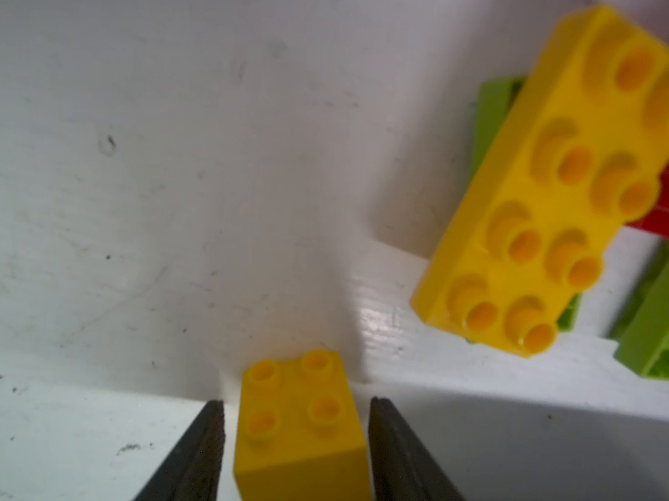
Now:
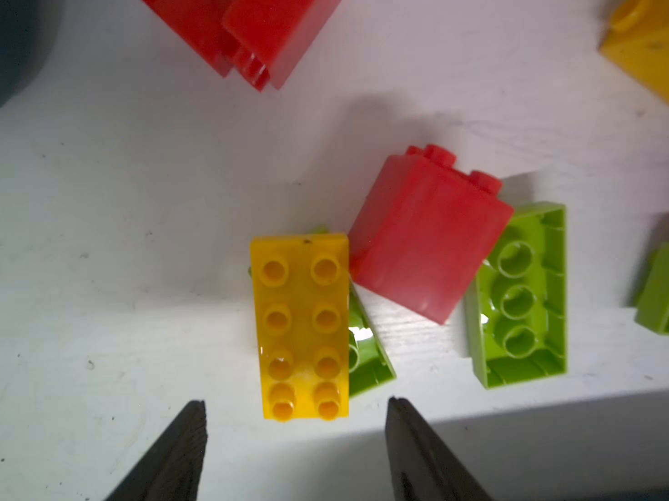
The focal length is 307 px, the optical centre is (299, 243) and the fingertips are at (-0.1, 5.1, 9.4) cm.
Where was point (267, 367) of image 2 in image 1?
[509, 239]
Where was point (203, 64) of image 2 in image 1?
out of view
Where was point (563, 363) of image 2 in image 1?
out of view
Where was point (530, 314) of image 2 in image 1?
out of view
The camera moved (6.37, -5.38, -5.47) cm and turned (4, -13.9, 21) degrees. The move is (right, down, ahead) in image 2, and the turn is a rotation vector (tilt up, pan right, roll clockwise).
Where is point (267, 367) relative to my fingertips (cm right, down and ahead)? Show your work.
In image 1: (509, 239)
Lens distortion: small
Without the rotation = (509, 239) rotated by (-4, 13.9, -21) degrees = (622, 154)
Disparity in x = 622 - 267 = 355 px
Pixels from centre = 622 - 299 = 323 px
Depth = (focal length * move right - pixels from centre * move ahead) / disparity = (307 * 6.37 - 323 * (-5.47)) / 355 = (1955.59 - (-1766.81)) / 355 = 3722.4 / 355 = 10.5 cm
Right of the camera ≈ -1.1 cm
Down from the camera ≈ 4.0 cm
From the fingertips = (right, down, depth) - fingertips = (-1.1, 4.0, 10.5) - (-0.1, 5.1, 9.4) = (-1.0, -1.1, 1.1) cm
Between the fingers? maybe
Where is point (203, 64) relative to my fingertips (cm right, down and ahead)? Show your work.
In image 1: out of view, so can't triangulate
Depth by eye ≈ 10.6 cm
Right of the camera ≈ -3.3 cm
Down from the camera ≈ -5.8 cm
From the fingertips = (right, down, depth) - fingertips = (-3.3, -5.8, 10.6) - (-0.1, 5.1, 9.4) = (-3.2, -10.9, 1.2) cm
Between the fingers? no
